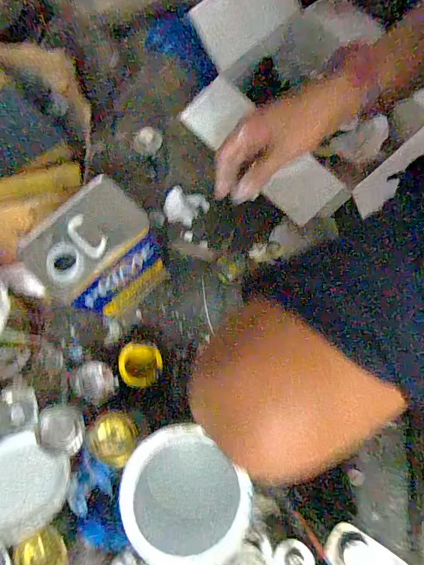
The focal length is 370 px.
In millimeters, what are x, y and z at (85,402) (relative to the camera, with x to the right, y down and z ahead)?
(-200, 191, 585)

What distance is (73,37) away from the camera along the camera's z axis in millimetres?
699

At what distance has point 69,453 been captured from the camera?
0.549 m

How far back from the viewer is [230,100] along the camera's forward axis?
2.227 feet

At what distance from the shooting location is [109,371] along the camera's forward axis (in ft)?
2.055

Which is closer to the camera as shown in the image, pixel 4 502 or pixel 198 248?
pixel 4 502

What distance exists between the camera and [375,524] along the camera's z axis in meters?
0.636

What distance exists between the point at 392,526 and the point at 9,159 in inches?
36.86

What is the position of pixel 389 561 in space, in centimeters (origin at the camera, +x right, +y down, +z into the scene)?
(22.6, 35.5, 46.9)

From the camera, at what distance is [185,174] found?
2.447 feet

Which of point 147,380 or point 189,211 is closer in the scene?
point 147,380

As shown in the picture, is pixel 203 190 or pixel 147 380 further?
pixel 203 190

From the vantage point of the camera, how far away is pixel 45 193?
58.6 centimetres

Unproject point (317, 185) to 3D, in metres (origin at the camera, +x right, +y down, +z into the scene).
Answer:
(0.174, -0.161, 0.609)

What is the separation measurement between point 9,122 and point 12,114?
0.052 feet

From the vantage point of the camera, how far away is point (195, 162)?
2.401ft

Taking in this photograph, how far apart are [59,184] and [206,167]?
0.938 feet

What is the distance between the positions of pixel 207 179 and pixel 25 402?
52.1cm

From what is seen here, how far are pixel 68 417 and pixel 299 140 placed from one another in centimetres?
50.2

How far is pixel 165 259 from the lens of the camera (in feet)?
2.436

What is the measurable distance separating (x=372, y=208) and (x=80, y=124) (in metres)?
0.565
